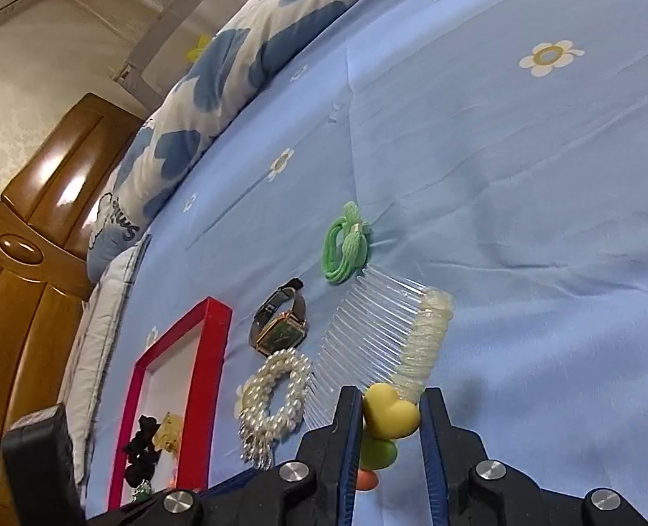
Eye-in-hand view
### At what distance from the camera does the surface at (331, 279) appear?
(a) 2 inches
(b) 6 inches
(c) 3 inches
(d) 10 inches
(d) 10 inches

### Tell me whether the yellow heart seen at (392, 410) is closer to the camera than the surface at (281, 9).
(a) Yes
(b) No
(a) Yes

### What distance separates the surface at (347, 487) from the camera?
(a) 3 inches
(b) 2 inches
(a) 3 inches

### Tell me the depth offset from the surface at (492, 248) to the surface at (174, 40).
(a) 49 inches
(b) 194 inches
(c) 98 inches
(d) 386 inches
(a) 49 inches

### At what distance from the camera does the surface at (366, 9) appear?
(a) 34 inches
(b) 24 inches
(b) 24 inches

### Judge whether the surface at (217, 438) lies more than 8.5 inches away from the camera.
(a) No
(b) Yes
(b) Yes

